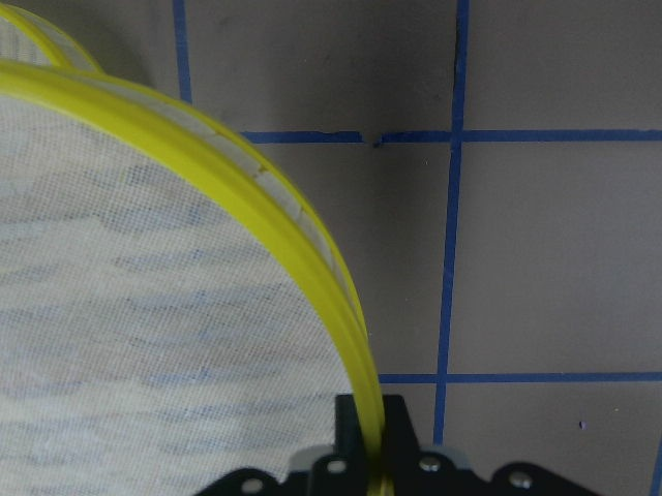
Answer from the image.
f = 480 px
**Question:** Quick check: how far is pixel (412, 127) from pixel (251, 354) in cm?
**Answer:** 30.9

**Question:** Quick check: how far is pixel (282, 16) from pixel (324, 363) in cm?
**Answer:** 33.4

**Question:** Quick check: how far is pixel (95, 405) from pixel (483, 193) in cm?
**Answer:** 36.1

